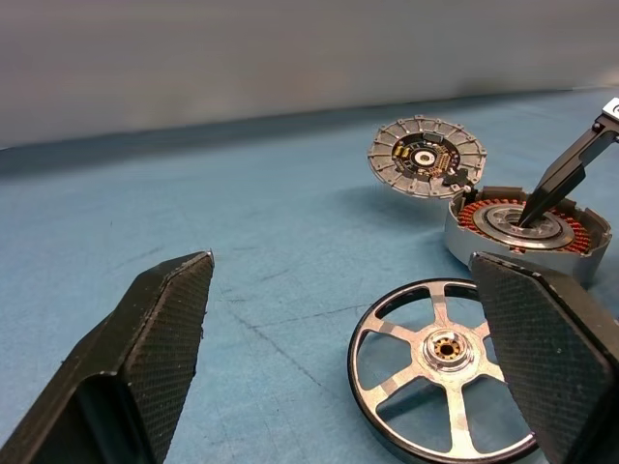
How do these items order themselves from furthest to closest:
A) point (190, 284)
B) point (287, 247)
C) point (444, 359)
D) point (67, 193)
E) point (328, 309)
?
point (67, 193), point (287, 247), point (328, 309), point (444, 359), point (190, 284)

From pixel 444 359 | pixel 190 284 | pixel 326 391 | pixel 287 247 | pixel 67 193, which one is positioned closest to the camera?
pixel 190 284

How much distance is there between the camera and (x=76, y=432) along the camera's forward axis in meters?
0.056

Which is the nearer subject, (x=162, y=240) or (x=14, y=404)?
(x=14, y=404)

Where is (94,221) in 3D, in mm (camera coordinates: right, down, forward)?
(-205, -16, 355)

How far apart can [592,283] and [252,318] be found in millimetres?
227

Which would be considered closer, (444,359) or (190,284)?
(190,284)

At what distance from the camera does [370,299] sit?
0.249 metres

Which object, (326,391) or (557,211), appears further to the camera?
(557,211)

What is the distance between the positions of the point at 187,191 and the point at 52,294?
6.74 inches

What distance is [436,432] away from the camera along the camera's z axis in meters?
0.168

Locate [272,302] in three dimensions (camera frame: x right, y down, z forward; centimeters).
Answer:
(-2.5, 4.2, 25.2)

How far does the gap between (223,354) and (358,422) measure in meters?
0.084

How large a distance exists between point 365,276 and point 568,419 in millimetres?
204

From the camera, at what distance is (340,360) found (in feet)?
0.684

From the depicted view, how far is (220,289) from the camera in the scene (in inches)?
10.42

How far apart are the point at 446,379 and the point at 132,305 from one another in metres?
0.129

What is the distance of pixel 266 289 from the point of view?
0.264 metres

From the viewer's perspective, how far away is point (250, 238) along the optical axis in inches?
12.61

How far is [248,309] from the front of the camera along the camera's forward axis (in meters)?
0.247

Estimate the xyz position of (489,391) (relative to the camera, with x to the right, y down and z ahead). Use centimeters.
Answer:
(9.1, 7.7, 18.9)

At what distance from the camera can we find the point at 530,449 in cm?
14.7

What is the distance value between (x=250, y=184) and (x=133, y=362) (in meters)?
0.364
